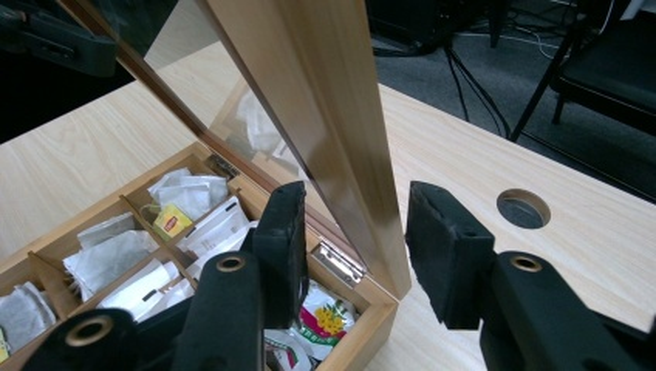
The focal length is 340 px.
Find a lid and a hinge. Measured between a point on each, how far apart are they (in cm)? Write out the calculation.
Lid: at (297, 44), depth ≈ 5.0 cm
Hinge: at (338, 263), depth ≈ 22.7 cm
Offset in the image plane ≈ 7.5 cm
Depth offset = 22.7 - 5.0 = 17.7 cm
Straight-line distance = √(offset in the image plane² + depth offset²) = √(7.5² + 17.7²) = 19.2 cm
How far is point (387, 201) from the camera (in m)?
0.09
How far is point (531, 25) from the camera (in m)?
1.79
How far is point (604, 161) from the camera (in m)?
1.18
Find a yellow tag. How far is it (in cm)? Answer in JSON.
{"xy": [172, 221], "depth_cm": 27.0}
